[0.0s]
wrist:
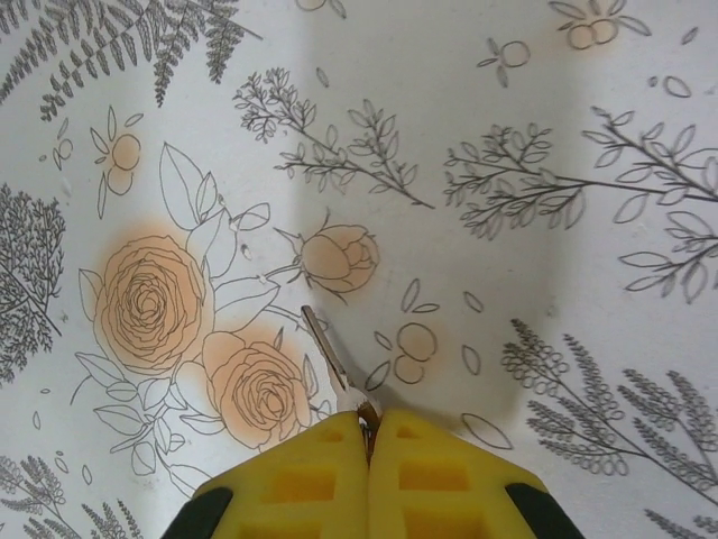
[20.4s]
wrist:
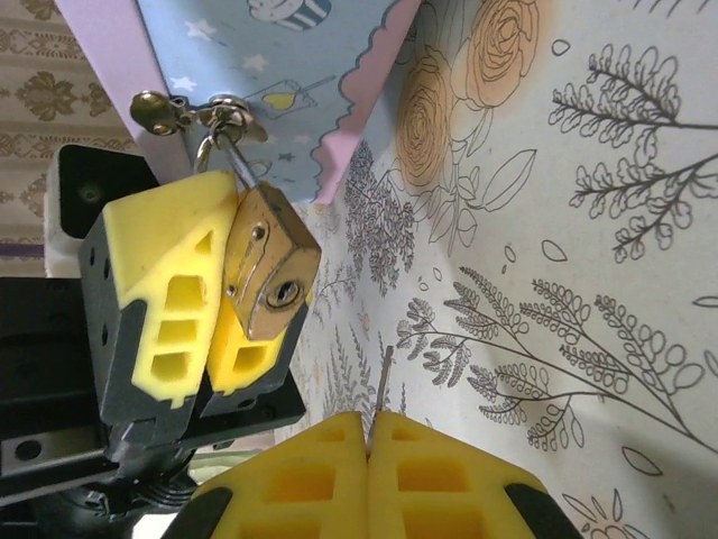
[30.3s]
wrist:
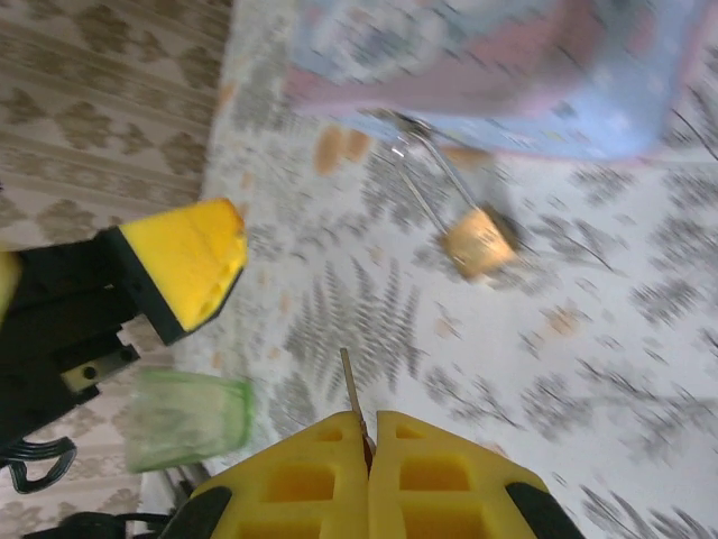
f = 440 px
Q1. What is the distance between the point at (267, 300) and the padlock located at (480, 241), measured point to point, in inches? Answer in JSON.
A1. {"result_in": 10.0}

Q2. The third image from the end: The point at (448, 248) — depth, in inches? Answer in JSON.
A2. {"result_in": 3.7}

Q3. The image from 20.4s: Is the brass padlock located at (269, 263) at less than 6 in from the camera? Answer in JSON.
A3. {"result": true}

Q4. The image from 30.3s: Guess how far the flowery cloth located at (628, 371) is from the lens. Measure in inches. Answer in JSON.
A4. {"result_in": 5.9}

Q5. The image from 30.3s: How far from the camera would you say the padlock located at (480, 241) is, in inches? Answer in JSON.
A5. {"result_in": 7.5}

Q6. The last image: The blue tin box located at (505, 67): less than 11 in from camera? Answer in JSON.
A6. {"result": true}

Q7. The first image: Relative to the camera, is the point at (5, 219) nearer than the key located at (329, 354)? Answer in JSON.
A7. {"result": false}

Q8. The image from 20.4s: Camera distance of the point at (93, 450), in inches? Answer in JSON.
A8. {"result_in": 5.1}

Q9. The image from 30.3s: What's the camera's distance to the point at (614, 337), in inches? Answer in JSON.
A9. {"result_in": 6.1}

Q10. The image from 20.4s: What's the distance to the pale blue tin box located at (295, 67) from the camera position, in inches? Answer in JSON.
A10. {"result_in": 4.3}

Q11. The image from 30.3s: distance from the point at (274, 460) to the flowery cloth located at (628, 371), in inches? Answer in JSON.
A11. {"result_in": 5.3}

